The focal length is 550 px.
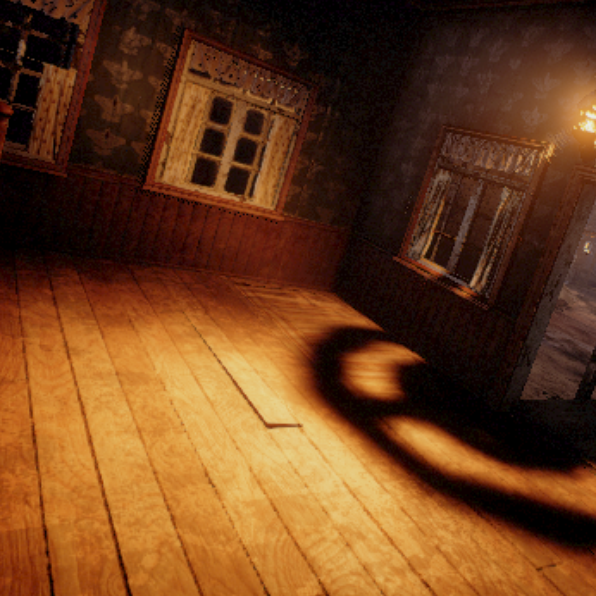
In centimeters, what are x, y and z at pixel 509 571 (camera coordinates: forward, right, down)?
(283, 110, 141)

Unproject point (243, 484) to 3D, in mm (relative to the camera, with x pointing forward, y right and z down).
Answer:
(3015, -252, 948)

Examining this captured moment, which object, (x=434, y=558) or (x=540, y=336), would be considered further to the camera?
(x=540, y=336)

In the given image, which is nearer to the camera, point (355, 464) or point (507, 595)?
point (507, 595)

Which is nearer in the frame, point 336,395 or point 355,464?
point 355,464

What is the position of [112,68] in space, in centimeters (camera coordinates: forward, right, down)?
(545, -172, -220)

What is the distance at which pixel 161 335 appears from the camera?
4581 mm

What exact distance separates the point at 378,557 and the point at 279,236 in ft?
15.1

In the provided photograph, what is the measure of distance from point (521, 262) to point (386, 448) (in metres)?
2.28

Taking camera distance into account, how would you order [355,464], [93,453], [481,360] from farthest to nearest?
1. [481,360]
2. [355,464]
3. [93,453]

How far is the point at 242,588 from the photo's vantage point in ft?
7.79

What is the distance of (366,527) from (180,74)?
4.62m

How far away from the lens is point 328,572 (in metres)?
2.55

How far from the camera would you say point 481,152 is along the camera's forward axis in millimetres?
5355

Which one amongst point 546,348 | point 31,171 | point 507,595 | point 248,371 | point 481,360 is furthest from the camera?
point 546,348

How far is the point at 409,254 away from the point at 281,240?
1.61 metres

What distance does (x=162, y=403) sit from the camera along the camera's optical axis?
359 centimetres

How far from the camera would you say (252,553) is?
257 centimetres

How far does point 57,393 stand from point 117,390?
32 centimetres

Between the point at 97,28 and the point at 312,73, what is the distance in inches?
87.6

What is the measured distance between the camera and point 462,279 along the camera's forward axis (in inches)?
215

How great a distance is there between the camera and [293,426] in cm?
370

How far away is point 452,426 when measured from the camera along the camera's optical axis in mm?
4346
